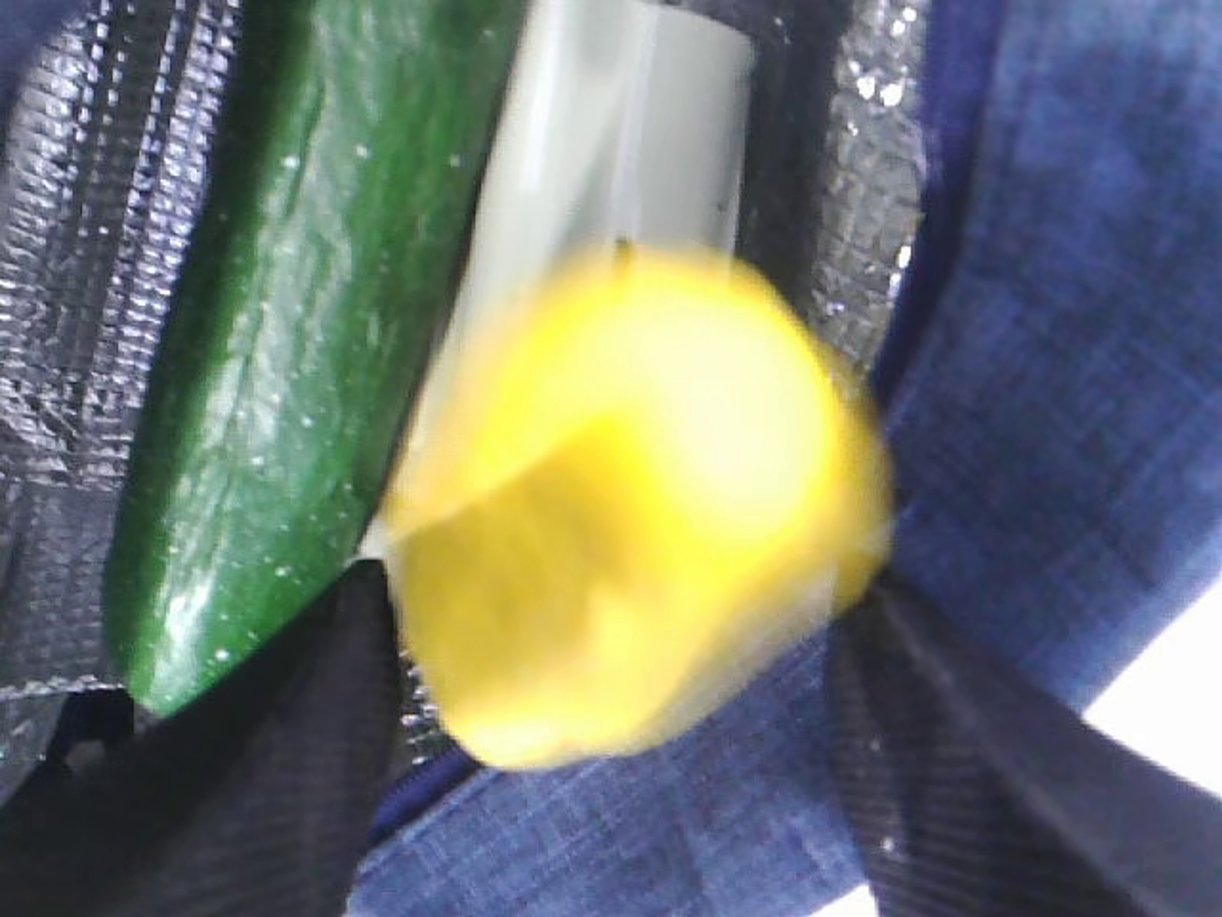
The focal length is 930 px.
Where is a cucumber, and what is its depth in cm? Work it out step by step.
Position in the image: (358, 119)
Edge pixels: (171, 314), (419, 376)
Size in the image = √((419 - 171)² + (376 - 314)²) = 256 px
True size ≈ 4.2 cm
Depth = focal length × true size / size in the image = 930 × 4.2 / 256 = 15.3 cm
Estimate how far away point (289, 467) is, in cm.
15.9
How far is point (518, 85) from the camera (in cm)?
15.1
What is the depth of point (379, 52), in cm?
13.6
